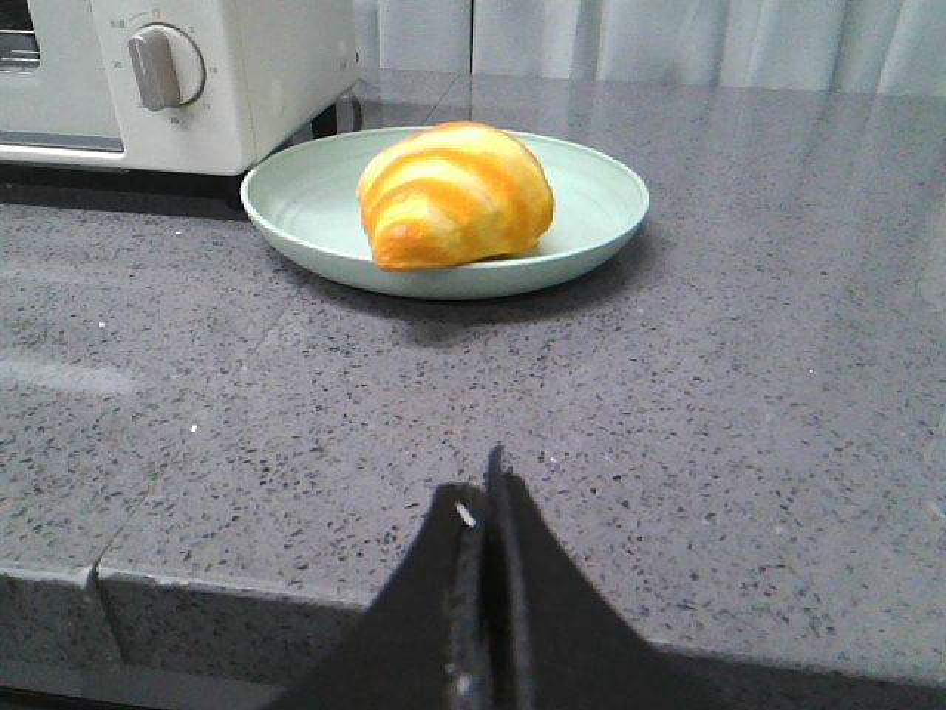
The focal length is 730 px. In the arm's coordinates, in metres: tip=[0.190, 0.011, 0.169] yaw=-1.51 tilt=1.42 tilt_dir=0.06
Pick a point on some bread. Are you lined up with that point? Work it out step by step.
Bread: pixel (458, 193)
Going straight down, the gripper lands: below the image
Error right in the image ~ -0.006 m
Error up in the image ~ 0.174 m
Image right, in the arm's axes = (cos(yaw), sin(yaw)) = (cos(-1.51), sin(-1.51)) = (0.061, -0.998)
Image up, in the arm's axes = (-sin(yaw), cos(yaw)) = (0.998, 0.061)
Move = error right * image right + error up * image up = -0.006 * (0.061, -0.998) + 0.174 * (0.998, 0.061) = (0.173, 0.017) m
Goal = tip + move = (0.190, 0.011) + (0.173, 0.017) = (0.363, 0.028) m
Length of the move = sqrt(0.173**2 + 0.017**2) = 0.174 m
Lined up (within 0.02 m)? 0.174 >= 0.02, so no
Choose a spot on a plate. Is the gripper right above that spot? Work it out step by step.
Plate: pixel (297, 195)
Going straight down, the gripper lands: below the image
Error right in the image ~ -0.092 m
Error up in the image ~ 0.278 m
Image right, in the arm's axes = (cos(yaw), sin(yaw)) = (cos(-1.51), sin(-1.51)) = (0.061, -0.998)
Image up, in the arm's axes = (-sin(yaw), cos(yaw)) = (0.998, 0.061)
Move = error right * image right + error up * image up = -0.092 * (0.061, -0.998) + 0.278 * (0.998, 0.061) = (0.272, 0.109) m
Goal = tip + move = (0.190, 0.011) + (0.272, 0.109) = (0.462, 0.120) m
Length of the move = sqrt(0.272**2 + 0.109**2) = 0.293 m
Lined up (within 0.02 m)? 0.293 >= 0.02, so no
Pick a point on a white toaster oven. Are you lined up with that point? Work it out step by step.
White toaster oven: pixel (150, 85)
Going straight down, the gripper lands: below the image
Error right in the image ~ -0.145 m
Error up in the image ~ 0.253 m
Image right, in the arm's axes = (cos(yaw), sin(yaw)) = (cos(-1.51), sin(-1.51)) = (0.061, -0.998)
Image up, in the arm's axes = (-sin(yaw), cos(yaw)) = (0.998, 0.061)
Move = error right * image right + error up * image up = -0.145 * (0.061, -0.998) + 0.253 * (0.998, 0.061) = (0.244, 0.160) m
Goal = tip + move = (0.190, 0.011) + (0.244, 0.160) = (0.434, 0.171) m
Length of the move = sqrt(0.244**2 + 0.160**2) = 0.292 m
Lined up (within 0.02 m)? 0.292 >= 0.02, so no
